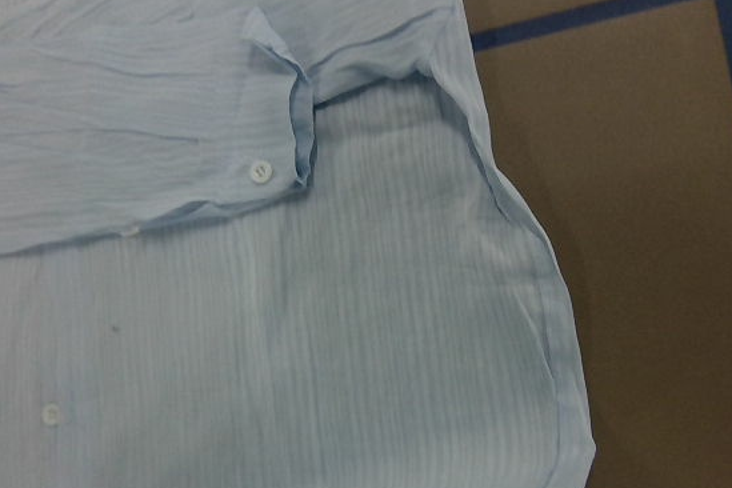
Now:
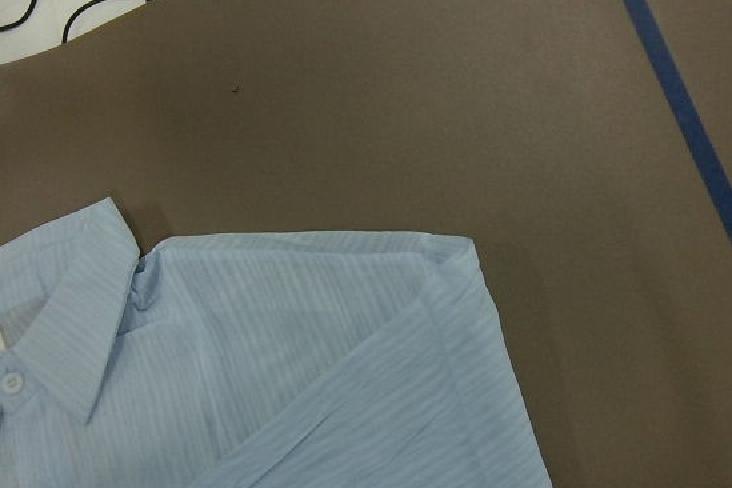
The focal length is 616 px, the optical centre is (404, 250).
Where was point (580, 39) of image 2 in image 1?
out of view
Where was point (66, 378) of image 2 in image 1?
out of view
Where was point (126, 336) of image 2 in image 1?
out of view
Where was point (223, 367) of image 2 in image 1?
out of view
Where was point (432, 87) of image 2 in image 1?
out of view
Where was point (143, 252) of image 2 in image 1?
out of view
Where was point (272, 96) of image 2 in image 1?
out of view
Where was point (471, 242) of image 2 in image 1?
out of view
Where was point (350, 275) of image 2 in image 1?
out of view
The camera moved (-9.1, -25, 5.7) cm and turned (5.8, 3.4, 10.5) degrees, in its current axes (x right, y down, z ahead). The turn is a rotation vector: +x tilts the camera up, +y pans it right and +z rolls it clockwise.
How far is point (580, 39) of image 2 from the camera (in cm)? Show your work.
Match in image 1: out of view, so can't triangulate
Depth ≈ 31.4 cm
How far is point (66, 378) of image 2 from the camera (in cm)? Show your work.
Match in image 1: out of view, so can't triangulate
Depth ≈ 34.5 cm
